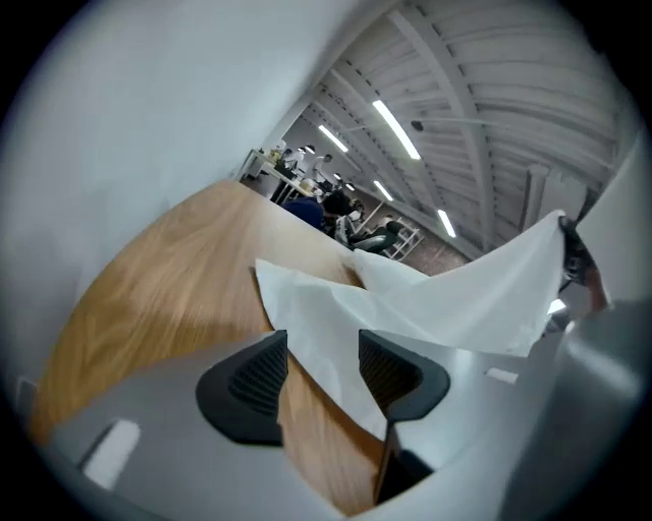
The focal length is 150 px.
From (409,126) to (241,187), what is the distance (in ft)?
11.557

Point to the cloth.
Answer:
(326, 315)

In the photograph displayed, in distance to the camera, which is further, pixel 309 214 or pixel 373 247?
pixel 373 247

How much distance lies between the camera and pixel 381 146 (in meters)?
3.792

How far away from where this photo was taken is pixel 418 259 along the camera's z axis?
498.8 centimetres

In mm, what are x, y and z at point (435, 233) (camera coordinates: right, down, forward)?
(3971, -897, 4772)

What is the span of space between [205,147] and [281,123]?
3.287 meters

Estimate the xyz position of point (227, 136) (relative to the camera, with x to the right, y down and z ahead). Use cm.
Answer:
(-80.1, -101.0, 94.4)

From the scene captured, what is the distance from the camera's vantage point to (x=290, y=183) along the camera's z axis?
5.133 ft

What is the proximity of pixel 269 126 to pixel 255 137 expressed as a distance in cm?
70.3

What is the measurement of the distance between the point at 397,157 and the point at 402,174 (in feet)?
3.013

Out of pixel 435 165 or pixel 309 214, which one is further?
pixel 435 165

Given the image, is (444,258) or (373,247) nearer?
(373,247)

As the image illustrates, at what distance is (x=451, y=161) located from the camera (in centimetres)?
215.4

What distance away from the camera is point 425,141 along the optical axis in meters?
2.295

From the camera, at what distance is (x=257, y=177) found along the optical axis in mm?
3754

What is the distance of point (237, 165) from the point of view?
6.517ft

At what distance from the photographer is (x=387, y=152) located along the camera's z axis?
3862mm
